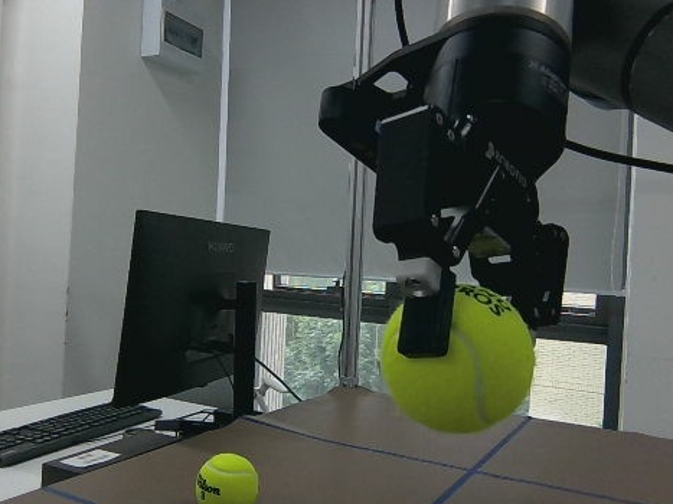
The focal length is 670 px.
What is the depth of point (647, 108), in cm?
41.7
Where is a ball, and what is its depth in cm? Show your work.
Location: (466, 390)
Edges: (389, 387), (531, 334)
Span in the image = √((531 − 389)² + (387 − 334)²) = 152 px
Actual span ≈ 6.8 cm
Distance from the camera = focal length × actual span ÷ span in the image = 670 × 6.8 ÷ 152 = 30.0 cm
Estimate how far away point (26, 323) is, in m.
2.467
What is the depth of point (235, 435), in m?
1.047
